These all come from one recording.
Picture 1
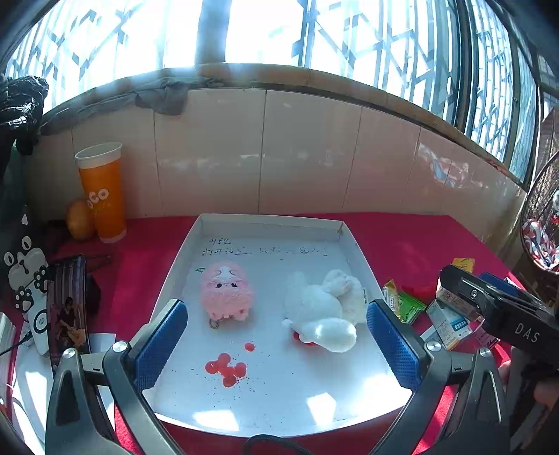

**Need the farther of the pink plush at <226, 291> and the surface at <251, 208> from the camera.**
the surface at <251, 208>

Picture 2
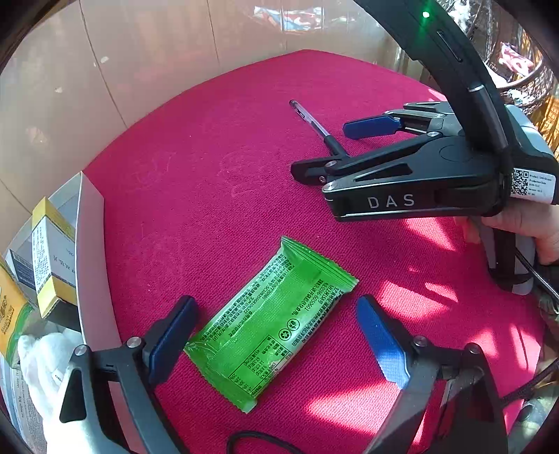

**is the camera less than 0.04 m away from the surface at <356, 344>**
nope

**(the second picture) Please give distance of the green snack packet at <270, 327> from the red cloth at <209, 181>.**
0.118 m

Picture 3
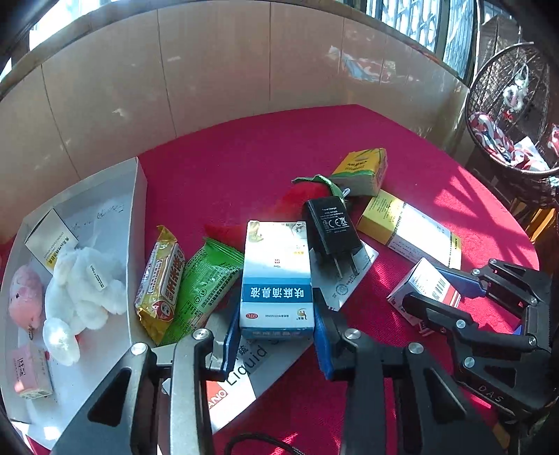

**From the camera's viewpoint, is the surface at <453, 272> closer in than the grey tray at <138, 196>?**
yep

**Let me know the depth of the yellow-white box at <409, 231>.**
0.176 m

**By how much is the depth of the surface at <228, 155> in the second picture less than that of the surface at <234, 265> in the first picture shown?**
0.080 m

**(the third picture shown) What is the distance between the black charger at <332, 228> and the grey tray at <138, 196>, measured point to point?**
0.192 m

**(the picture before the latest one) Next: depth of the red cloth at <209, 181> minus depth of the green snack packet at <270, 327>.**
0.061 m

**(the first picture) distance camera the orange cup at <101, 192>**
0.250 m

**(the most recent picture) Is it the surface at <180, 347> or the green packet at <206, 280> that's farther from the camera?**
the green packet at <206, 280>

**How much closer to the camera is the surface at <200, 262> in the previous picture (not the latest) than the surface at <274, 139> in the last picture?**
0.186 m

